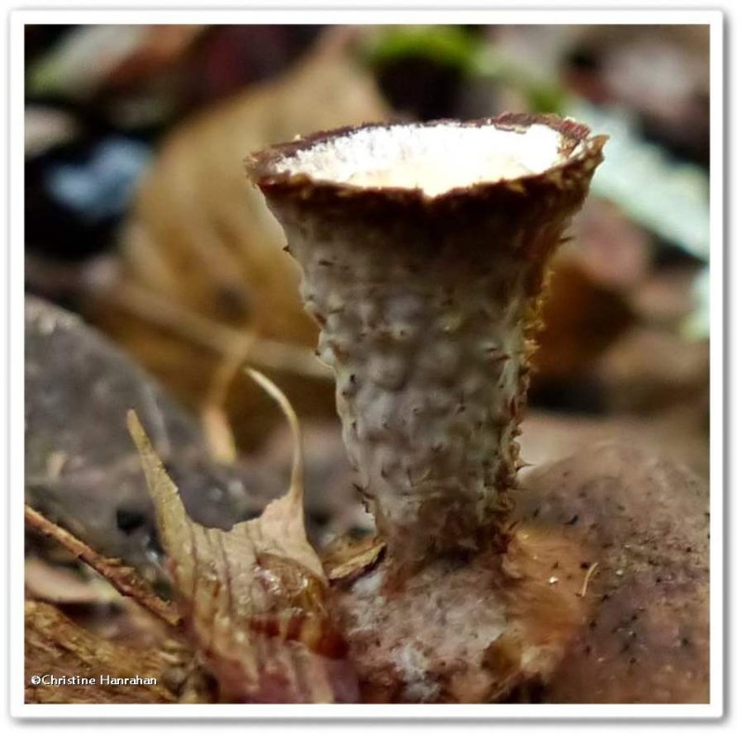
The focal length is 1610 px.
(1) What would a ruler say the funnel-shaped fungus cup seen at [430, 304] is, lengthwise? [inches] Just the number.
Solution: 0.4
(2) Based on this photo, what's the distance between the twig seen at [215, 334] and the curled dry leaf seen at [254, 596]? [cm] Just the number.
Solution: 1.6
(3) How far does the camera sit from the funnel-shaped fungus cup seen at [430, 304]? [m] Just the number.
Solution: 0.041
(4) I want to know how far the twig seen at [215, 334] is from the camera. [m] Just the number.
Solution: 0.058
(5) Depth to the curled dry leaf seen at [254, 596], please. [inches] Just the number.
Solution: 1.7
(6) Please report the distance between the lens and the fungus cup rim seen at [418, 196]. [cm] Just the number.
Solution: 3.9
